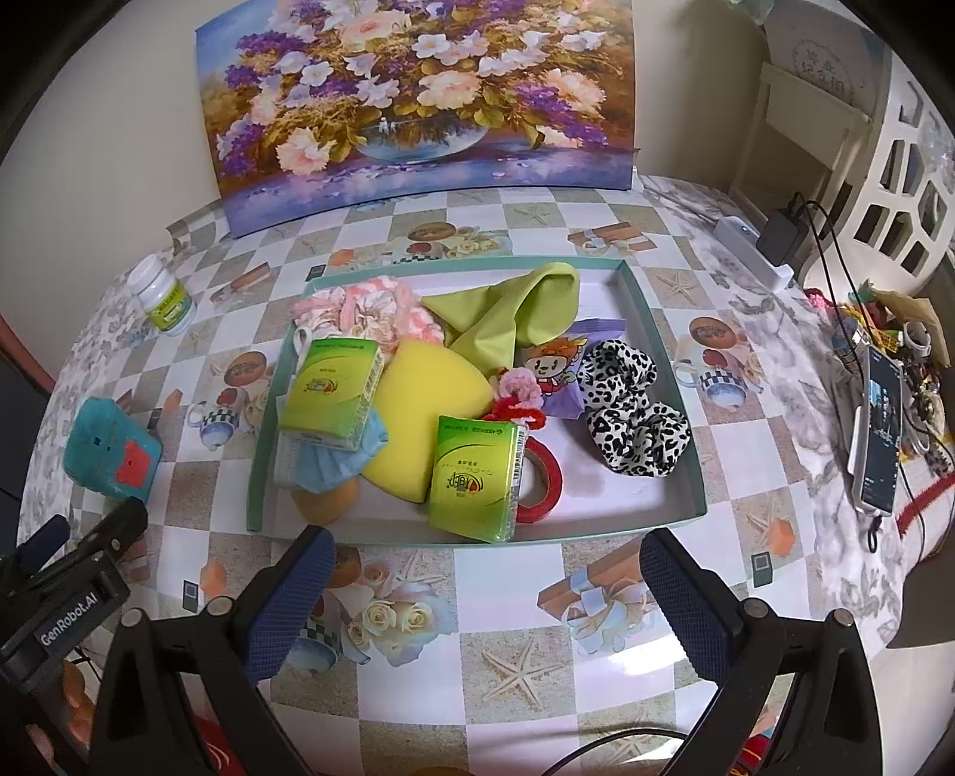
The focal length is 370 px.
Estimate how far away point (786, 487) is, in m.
0.218
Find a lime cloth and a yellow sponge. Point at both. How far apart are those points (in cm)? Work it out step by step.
Lime cloth: pixel (532, 308), depth ≈ 23.8 cm
Yellow sponge: pixel (425, 384), depth ≈ 21.8 cm
Difference in the image plane ≈ 8.6 cm
Depth difference = 23.8 − 21.8 = 2.0 cm
Distance = √(difference in the image plane² + depth difference²) = √(8.6² + 2.0²) = 8.8 cm
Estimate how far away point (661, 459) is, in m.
0.209
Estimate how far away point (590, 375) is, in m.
0.231
